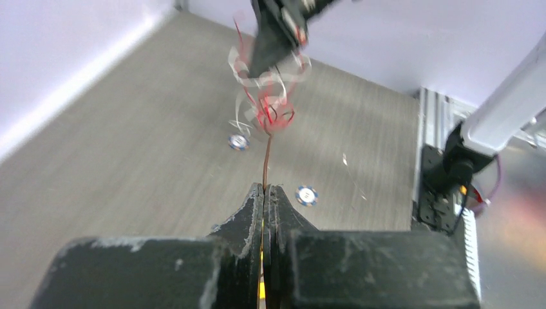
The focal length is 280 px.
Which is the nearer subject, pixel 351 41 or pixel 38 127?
pixel 38 127

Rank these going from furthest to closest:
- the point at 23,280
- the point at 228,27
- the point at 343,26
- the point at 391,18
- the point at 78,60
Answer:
the point at 228,27 → the point at 343,26 → the point at 391,18 → the point at 78,60 → the point at 23,280

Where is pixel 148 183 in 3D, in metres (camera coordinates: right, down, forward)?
(-0.217, 0.049, 0.483)

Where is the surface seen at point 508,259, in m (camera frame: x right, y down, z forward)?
(0.441, 0.196, 0.515)

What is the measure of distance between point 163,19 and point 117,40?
157mm

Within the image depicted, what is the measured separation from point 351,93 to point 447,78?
26.5cm

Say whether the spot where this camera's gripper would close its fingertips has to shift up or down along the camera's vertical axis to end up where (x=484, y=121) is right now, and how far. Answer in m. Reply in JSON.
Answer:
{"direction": "up", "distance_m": 0.070}

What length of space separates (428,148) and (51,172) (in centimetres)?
74.8

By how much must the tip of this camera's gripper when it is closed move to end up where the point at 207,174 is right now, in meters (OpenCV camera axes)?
(-0.118, 0.016, 0.362)

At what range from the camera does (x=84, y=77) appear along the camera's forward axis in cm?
58.2

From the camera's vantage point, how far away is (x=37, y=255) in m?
0.395

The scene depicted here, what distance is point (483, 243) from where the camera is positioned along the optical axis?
526 mm

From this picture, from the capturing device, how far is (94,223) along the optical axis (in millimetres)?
432

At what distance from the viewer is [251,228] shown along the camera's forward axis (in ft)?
0.279

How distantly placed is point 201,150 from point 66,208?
9.22 inches

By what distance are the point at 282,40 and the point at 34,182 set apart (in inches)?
18.05

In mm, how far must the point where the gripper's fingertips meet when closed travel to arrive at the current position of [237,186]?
367

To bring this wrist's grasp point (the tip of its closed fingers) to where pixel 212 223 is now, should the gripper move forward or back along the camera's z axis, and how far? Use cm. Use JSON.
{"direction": "forward", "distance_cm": 31.4}

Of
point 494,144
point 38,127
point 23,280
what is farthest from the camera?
point 38,127

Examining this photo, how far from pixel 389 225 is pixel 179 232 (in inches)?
14.71

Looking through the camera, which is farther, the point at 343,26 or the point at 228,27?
the point at 228,27

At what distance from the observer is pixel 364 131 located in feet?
2.097

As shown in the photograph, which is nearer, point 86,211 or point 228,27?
point 86,211

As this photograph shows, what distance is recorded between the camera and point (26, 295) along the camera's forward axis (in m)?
0.369

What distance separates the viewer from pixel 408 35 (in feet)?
2.218

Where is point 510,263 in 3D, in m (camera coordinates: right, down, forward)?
(0.442, 0.201, 0.512)

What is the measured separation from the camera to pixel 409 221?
52.7 cm
